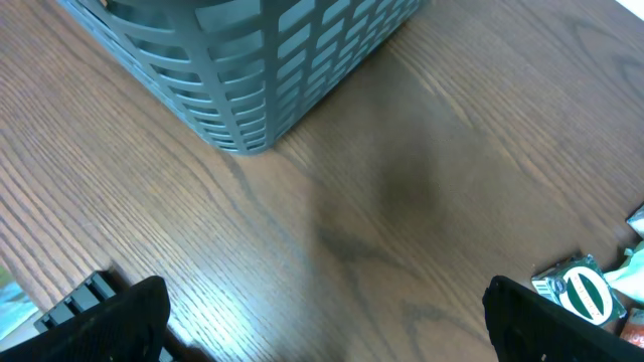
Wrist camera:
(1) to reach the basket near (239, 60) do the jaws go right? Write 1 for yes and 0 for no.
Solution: 0
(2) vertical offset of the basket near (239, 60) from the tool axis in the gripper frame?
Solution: 5.4 cm up
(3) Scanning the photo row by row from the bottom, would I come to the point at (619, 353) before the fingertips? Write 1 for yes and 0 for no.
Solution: 1
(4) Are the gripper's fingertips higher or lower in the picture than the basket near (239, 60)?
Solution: lower
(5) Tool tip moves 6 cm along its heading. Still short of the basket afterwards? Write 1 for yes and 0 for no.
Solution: 1
